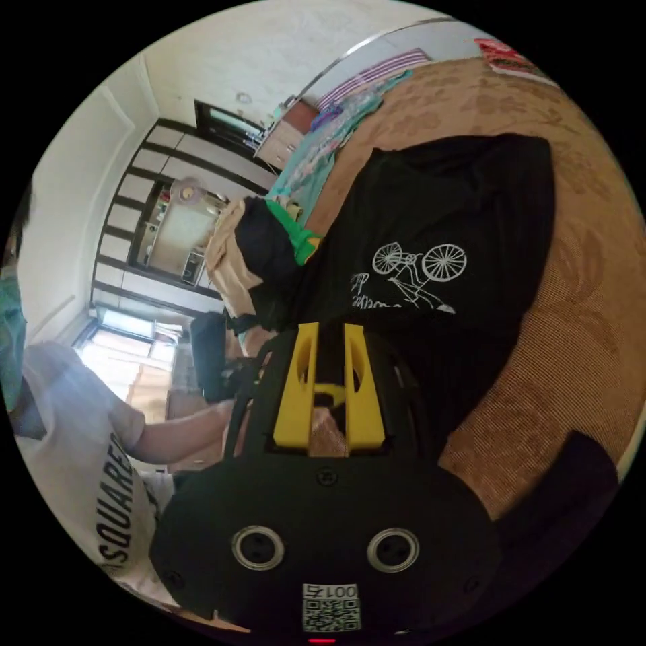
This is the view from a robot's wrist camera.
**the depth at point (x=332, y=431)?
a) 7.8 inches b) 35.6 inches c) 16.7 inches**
c

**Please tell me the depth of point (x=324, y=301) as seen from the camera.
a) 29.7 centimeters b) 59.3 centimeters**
b

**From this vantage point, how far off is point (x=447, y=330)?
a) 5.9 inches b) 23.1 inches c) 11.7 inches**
c

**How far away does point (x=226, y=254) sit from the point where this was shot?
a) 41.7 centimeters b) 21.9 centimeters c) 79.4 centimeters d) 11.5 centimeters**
c

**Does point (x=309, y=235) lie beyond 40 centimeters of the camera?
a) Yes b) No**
a

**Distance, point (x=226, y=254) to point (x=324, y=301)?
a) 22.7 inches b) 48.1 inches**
a

